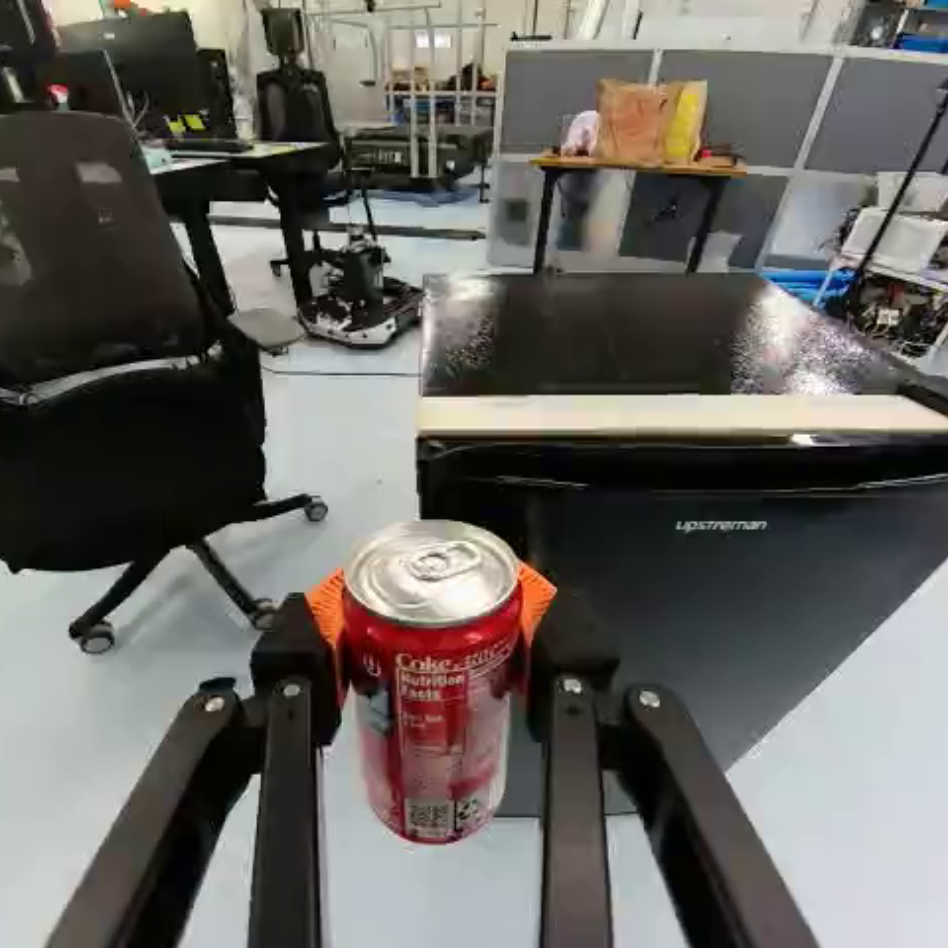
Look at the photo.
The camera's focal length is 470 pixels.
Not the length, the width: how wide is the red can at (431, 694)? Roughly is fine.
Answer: 5 cm
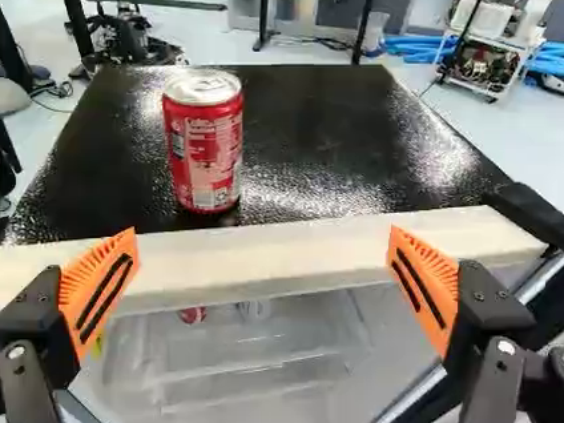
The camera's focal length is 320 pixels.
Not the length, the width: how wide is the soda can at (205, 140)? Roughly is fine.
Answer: 6 cm
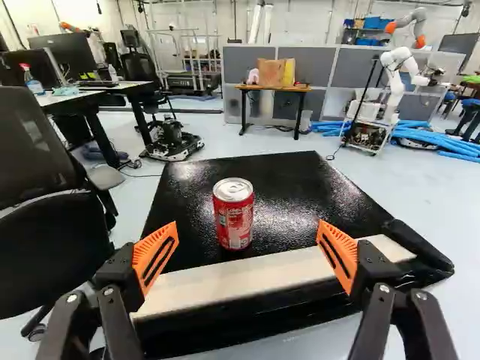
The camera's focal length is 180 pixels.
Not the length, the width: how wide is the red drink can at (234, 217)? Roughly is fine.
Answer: 5 cm
